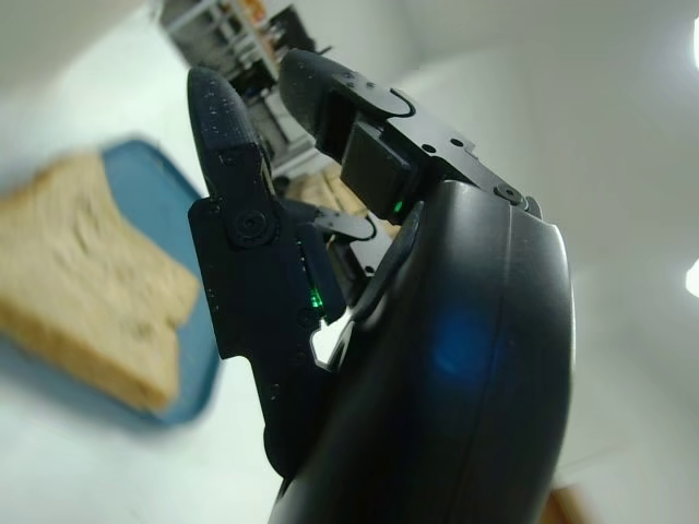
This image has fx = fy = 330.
| farther of point (16, 102) and point (49, 361) | point (16, 102) |
| point (251, 274) camera distance (cm) | 7.2 |
| point (75, 158) distance to camera (cm) | 22.0 |
| point (258, 319) z-depth (cm) | 7.1 |
| point (49, 361) → point (16, 102) length (cm) | 16.9 |
| sensor-to-point (33, 238) distance (cm) | 16.9 |
